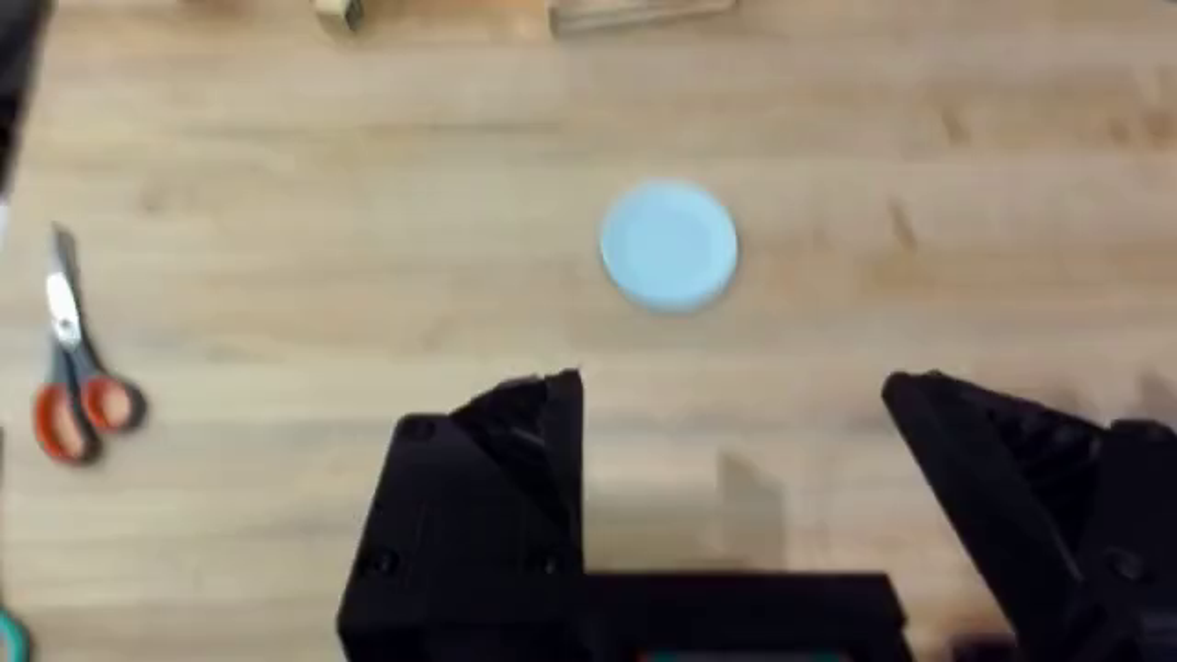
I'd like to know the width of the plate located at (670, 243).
around 11.7 cm
